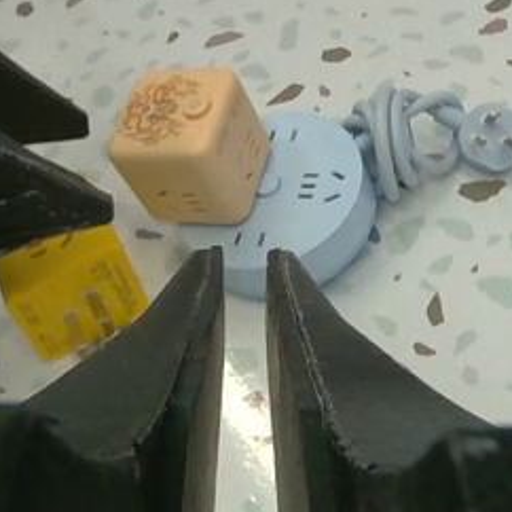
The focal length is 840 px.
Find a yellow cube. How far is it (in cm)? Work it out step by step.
Location: (70, 288)
Endpoints: (12, 315), (132, 267)
Span in the image = √((132 − 12)² + (315 − 267)²) = 129 px
Physical span ≈ 6.0 cm
Depth = focal length × physical span / span in the image = 840 × 6.0 / 129 = 39.1 cm
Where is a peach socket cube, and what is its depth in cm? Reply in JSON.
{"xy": [187, 144], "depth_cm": 37.5}
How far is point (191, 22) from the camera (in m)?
0.582
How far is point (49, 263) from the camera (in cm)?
38.1
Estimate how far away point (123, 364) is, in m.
0.093
